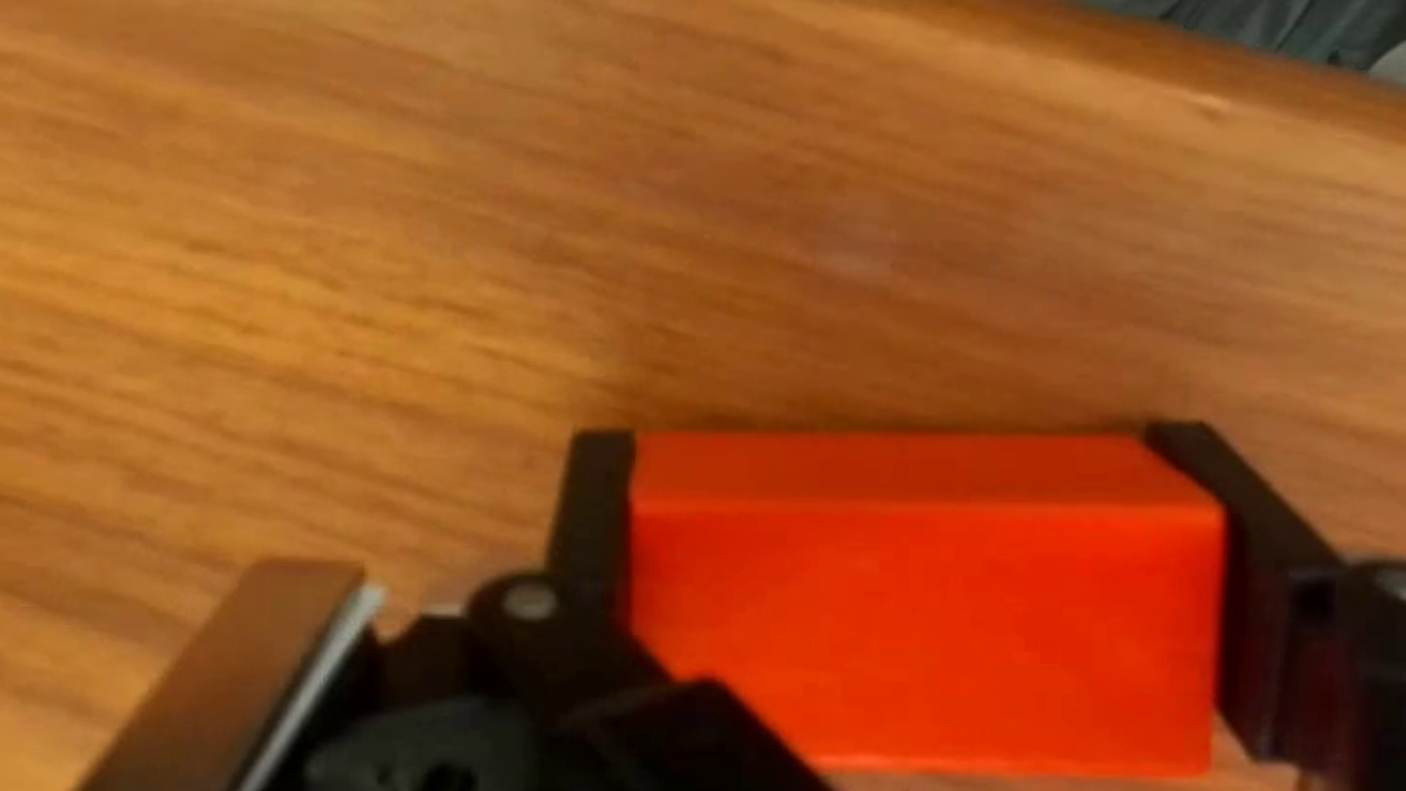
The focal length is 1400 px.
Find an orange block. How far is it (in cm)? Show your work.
Pixel: (933, 634)
Opposite edges: (923, 770), (928, 433)
Size in the image = √((928 − 923)² + (770 − 433)²) = 337 px
Actual size ≈ 3.8 cm
Distance = focal length × actual size / size in the image = 1400 × 3.8 / 337 = 15.8 cm
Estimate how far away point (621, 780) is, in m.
0.092
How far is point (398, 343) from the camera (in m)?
0.177
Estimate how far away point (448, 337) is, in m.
0.176
